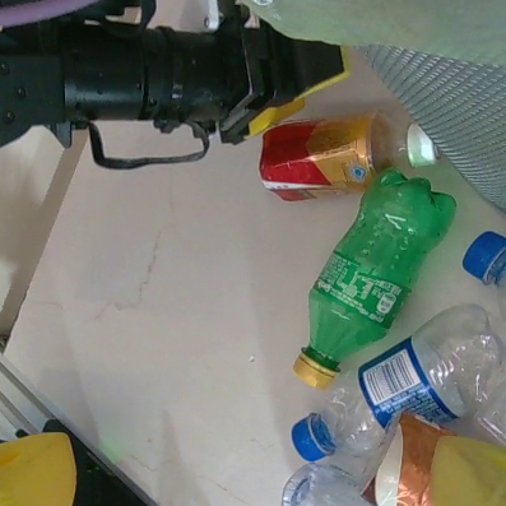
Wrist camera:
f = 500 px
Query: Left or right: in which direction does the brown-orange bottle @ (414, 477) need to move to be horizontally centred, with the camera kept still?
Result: left
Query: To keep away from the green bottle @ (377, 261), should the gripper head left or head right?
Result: left
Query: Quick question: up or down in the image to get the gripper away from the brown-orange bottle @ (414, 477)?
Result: up
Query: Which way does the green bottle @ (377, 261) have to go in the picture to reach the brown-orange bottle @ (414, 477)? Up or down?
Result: down
